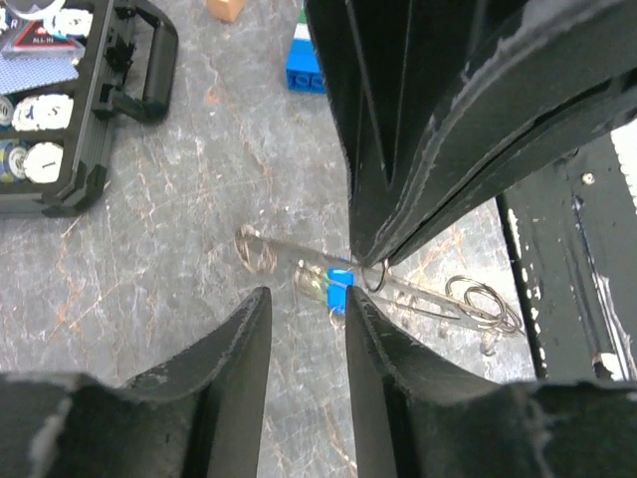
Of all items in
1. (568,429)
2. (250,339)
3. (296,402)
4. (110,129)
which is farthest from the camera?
(110,129)

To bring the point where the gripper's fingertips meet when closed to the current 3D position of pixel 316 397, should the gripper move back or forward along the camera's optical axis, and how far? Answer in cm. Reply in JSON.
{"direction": "forward", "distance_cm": 20.2}

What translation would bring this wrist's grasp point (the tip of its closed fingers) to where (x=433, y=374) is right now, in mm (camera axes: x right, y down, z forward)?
(25, 5, -74)

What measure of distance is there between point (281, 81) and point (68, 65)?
0.671ft

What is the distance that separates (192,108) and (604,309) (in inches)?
16.85

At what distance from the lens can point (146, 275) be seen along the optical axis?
38.9 centimetres

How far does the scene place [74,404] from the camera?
0.032 metres

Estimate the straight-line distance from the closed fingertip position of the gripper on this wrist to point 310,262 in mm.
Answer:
238

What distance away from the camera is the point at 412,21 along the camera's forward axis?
0.271ft

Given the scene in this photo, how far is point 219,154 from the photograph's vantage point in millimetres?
426

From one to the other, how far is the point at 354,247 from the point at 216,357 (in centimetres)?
6.0

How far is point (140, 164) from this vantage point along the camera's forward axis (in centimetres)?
42.6

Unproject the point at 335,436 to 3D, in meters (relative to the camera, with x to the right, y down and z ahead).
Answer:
(0.014, 0.157, 0.341)

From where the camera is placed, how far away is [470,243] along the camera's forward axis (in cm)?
38.7

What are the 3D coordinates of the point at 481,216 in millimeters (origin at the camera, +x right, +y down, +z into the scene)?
(148, -20, 395)

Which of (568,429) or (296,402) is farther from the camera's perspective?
(296,402)

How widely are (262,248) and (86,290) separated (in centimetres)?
16.5

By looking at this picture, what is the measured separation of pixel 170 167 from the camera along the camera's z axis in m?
0.424

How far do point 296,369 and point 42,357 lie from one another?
0.733ft

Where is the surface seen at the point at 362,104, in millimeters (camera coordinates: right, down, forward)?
(11, -35, 112)

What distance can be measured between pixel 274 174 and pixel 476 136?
1.176ft

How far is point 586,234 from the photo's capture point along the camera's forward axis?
1.257ft

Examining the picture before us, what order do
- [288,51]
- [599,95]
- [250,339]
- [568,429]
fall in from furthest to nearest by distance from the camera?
[288,51] > [250,339] > [599,95] > [568,429]

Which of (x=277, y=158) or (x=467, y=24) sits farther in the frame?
(x=277, y=158)

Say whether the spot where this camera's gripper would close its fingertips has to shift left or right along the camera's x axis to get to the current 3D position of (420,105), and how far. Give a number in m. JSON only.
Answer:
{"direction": "right", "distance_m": 0.025}

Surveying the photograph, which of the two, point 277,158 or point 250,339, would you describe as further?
point 277,158

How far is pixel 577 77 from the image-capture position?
0.053 metres
